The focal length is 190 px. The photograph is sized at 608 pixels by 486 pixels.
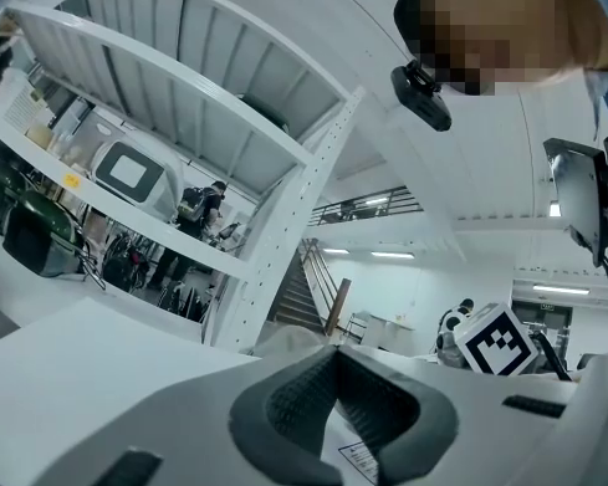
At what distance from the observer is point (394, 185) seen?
375.2 cm

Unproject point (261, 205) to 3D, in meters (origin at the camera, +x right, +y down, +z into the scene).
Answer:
(-0.223, -0.195, 0.988)

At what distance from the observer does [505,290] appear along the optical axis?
2122 mm

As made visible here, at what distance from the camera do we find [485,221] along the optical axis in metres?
2.00

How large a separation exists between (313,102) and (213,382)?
108.9 centimetres

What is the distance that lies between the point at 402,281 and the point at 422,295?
580mm

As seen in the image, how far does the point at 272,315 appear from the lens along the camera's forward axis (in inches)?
118.77

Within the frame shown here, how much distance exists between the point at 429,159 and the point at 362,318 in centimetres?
362.1

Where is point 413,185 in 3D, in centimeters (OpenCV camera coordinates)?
(129.7, -71.9, 199.7)

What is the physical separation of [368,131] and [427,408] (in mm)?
2057

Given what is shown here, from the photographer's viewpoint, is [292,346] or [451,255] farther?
[451,255]

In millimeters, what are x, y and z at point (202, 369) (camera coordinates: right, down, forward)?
(-114, 132, 169)

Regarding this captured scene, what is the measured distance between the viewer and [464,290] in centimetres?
271.5

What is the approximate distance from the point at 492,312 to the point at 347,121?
835 mm

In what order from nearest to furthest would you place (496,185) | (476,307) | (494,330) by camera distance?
(494,330)
(496,185)
(476,307)

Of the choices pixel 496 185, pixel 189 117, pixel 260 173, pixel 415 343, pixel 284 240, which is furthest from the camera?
pixel 415 343

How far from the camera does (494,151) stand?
4.017ft

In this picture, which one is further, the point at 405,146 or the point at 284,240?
the point at 405,146

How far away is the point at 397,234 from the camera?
12.360ft

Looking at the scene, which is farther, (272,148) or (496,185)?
(496,185)

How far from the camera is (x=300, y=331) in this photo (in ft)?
3.75

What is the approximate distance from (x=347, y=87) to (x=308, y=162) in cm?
139.2

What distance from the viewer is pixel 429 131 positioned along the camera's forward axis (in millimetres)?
1522
